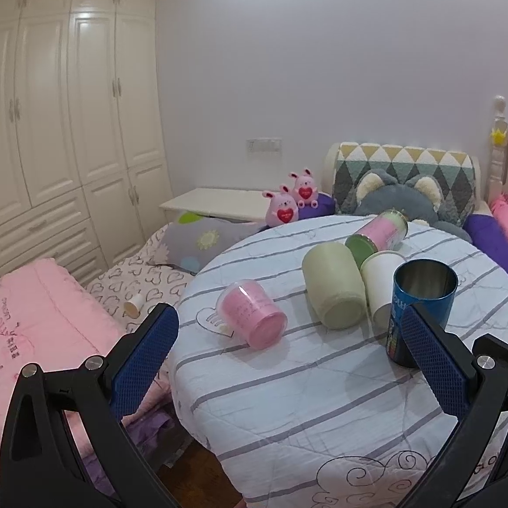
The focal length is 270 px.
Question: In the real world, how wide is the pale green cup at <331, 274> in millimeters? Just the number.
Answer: 71

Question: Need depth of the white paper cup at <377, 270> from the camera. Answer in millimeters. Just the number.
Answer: 333

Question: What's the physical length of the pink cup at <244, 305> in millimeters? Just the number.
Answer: 86

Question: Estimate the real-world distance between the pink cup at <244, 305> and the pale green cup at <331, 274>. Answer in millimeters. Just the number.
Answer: 112

